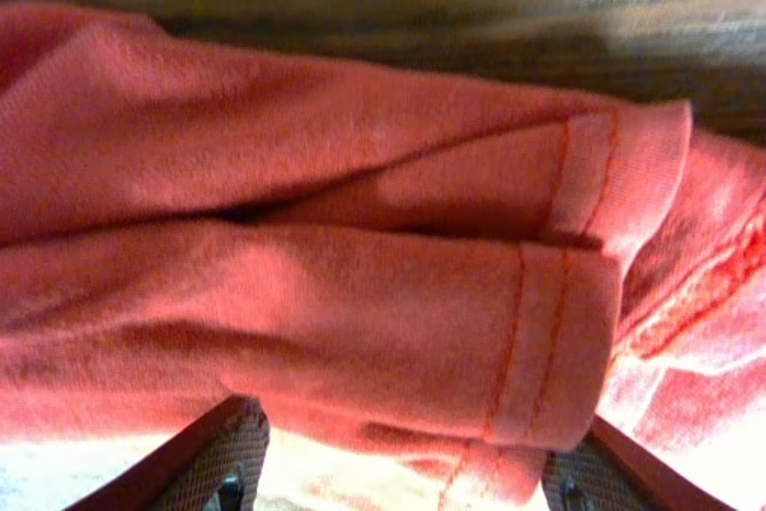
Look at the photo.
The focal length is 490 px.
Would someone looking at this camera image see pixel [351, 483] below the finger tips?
Yes.
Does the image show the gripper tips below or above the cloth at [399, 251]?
The gripper tips appear below the cloth at [399, 251] in the image.
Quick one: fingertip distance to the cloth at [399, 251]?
It measures 4.2cm.
